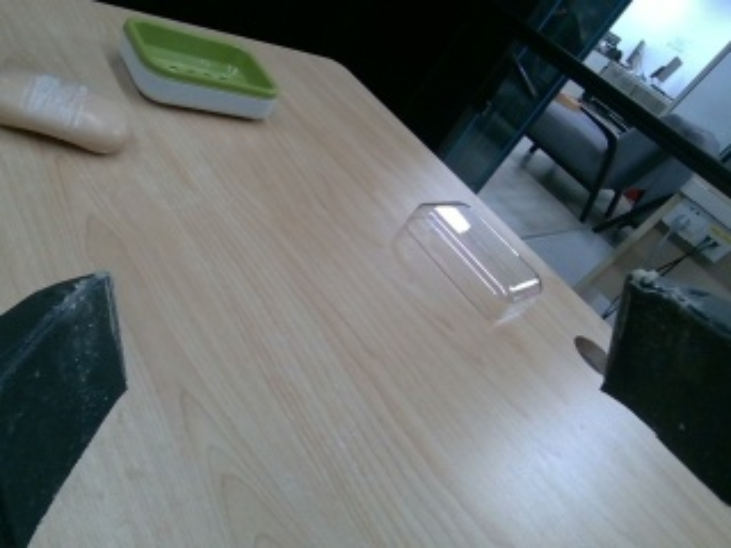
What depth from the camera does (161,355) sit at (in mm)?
243

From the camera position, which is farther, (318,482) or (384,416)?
(384,416)

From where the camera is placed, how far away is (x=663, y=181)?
2.69m

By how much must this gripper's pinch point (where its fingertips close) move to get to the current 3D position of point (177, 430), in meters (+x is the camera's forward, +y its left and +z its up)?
(0.107, 0.088, -0.064)

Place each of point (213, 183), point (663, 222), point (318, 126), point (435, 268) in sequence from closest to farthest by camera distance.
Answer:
1. point (213, 183)
2. point (435, 268)
3. point (318, 126)
4. point (663, 222)

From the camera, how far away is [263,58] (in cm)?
62.2

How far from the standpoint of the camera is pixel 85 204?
29.0cm

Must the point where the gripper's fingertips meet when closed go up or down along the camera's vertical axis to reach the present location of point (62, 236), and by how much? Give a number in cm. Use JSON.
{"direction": "up", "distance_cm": 2.7}

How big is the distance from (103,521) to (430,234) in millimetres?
342

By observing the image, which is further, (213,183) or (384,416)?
(213,183)

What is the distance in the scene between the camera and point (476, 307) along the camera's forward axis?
428 millimetres

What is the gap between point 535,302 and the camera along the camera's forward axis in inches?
19.36

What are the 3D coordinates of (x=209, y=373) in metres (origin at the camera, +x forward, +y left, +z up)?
(0.250, 0.080, -0.051)

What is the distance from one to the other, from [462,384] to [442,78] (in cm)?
126.2

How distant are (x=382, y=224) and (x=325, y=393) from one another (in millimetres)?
211

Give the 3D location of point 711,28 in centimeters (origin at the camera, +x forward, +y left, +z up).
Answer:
(337.0, -226.3, 161.3)

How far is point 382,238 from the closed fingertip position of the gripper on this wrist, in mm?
327

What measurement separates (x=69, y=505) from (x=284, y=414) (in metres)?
0.10

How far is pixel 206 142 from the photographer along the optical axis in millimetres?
407

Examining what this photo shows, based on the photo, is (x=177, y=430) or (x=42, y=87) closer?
(x=177, y=430)

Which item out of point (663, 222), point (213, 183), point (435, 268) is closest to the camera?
point (213, 183)

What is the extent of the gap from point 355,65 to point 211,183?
96.5 cm

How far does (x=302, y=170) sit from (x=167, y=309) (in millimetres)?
228

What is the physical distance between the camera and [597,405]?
409mm

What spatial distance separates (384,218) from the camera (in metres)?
0.46

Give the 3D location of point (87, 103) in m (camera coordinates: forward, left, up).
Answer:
(0.321, 0.186, 0.114)

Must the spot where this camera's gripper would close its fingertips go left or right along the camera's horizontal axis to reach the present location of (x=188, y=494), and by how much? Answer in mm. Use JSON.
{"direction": "left", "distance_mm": 76}
